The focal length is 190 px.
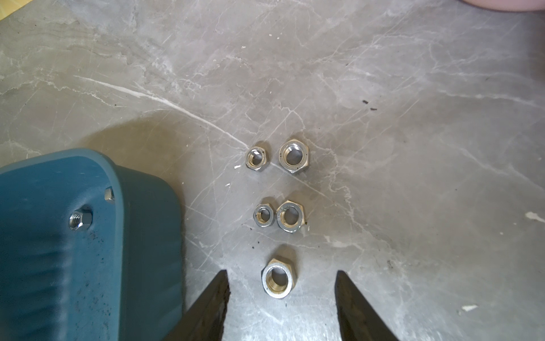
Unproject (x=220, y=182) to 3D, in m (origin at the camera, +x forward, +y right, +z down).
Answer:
(0.177, -0.053, 0.009)

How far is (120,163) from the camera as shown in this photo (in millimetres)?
209

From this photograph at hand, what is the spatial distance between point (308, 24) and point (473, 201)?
18.9cm

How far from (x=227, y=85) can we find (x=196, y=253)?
15.2 cm

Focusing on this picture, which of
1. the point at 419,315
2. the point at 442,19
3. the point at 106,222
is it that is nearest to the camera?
the point at 419,315

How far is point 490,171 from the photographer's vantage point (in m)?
0.13

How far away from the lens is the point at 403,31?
16.0cm

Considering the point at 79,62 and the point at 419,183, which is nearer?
the point at 419,183

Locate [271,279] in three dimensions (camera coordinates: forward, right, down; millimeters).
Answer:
(149, -5, 78)

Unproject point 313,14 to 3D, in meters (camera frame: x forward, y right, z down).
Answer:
(0.183, 0.033, -0.140)

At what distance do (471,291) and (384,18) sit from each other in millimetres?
204

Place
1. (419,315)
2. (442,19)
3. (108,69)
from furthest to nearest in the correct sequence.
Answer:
(108,69), (442,19), (419,315)

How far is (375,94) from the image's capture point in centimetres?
15.7

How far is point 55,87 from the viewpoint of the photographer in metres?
0.26

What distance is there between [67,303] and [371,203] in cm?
30.1

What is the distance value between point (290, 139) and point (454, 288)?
149 millimetres

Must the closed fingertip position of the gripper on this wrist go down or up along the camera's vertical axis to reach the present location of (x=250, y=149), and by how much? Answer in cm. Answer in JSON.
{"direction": "up", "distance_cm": 6.8}

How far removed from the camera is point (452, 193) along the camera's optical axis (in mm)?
134

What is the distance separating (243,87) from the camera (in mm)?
188

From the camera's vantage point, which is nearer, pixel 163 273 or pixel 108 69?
pixel 163 273

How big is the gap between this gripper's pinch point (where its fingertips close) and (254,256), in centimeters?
6.8

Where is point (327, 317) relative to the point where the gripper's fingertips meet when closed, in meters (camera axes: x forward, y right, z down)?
(0.045, 0.035, 0.049)

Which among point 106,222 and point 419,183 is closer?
point 419,183

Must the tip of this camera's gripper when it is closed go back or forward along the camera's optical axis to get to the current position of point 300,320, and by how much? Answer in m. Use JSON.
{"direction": "forward", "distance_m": 0.049}

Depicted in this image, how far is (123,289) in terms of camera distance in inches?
4.27

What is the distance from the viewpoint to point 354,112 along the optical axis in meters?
0.16

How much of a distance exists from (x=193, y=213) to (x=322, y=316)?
0.13 m
